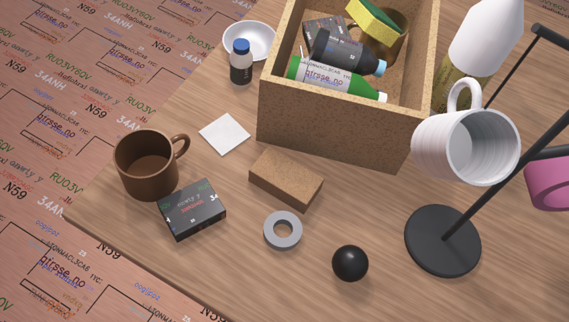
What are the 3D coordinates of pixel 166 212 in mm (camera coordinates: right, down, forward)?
(-184, 81, 734)

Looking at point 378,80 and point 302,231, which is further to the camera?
point 378,80

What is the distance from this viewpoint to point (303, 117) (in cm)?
76.1

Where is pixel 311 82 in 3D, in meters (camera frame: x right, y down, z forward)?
(0.043, -0.127, 0.754)

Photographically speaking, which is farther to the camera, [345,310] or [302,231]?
[302,231]

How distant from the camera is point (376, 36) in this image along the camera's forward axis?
0.806 meters

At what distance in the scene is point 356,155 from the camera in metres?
0.816

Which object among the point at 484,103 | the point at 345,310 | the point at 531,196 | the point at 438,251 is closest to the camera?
the point at 531,196

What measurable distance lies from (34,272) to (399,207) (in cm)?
118.9

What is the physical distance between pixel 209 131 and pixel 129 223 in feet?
0.702

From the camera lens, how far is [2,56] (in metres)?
1.864

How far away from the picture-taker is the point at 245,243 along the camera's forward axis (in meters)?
0.751

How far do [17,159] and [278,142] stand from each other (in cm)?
121.8

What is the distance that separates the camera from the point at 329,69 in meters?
0.762

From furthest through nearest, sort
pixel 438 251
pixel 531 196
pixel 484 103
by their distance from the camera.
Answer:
pixel 484 103
pixel 438 251
pixel 531 196

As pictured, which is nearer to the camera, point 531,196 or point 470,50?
point 531,196

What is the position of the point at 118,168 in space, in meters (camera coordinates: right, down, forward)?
(-0.250, 0.012, 0.707)

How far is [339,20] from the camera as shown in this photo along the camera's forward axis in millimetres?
878

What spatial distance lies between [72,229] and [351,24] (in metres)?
1.134

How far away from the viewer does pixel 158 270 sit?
717mm

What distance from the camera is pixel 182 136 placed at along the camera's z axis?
0.762 m

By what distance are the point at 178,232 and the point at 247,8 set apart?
162.0 centimetres

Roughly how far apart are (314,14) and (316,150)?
1.193 feet
